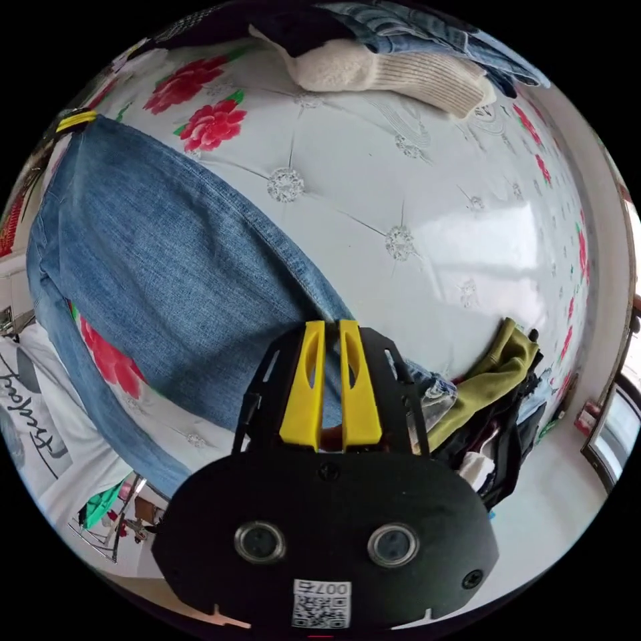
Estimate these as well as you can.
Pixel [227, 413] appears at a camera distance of 14.1 centimetres.
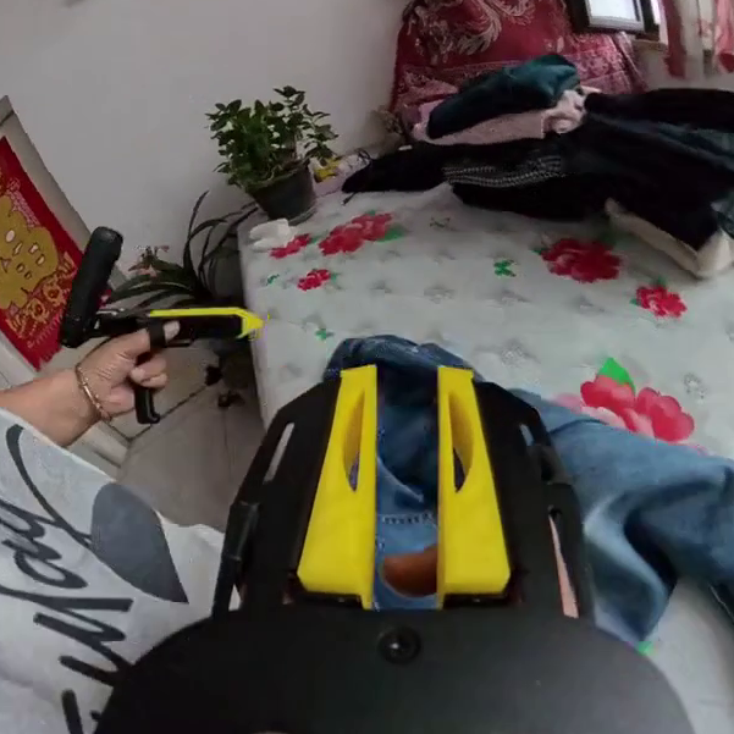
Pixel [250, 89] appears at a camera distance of 94.8 centimetres.
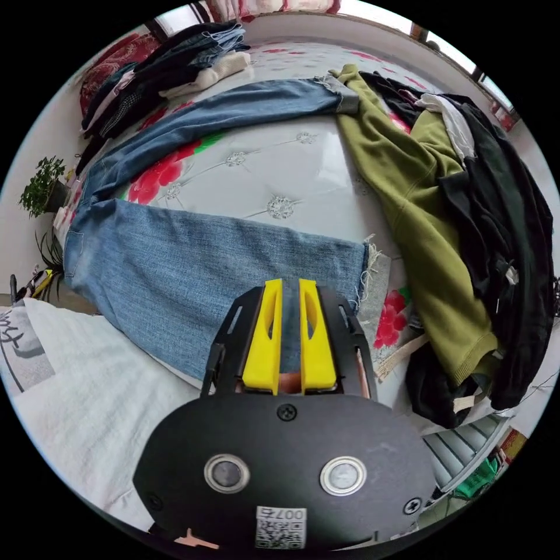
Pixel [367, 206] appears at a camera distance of 16.9 centimetres.
